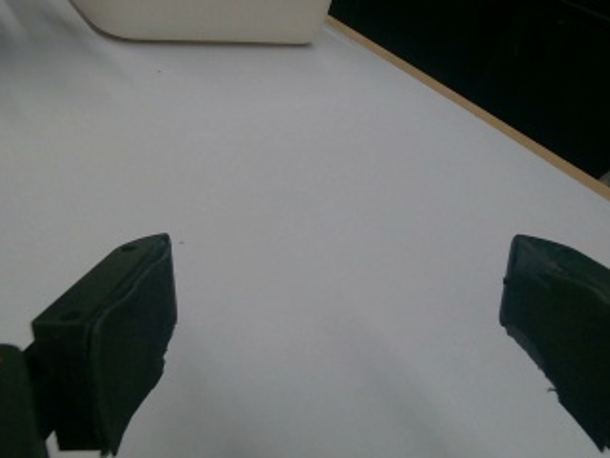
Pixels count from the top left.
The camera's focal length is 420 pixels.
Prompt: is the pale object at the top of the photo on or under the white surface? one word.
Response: on

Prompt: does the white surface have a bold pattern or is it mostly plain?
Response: it's mostly plain, with just a few tiny specks.

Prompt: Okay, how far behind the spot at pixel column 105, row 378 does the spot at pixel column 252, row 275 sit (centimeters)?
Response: approximately 12.9 centimetres

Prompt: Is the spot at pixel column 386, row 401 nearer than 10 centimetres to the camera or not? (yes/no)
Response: no

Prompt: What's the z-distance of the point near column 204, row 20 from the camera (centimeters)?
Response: approximately 36.3 centimetres

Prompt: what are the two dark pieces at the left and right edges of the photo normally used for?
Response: they're gripper fingers, used for grabbing and holding things.

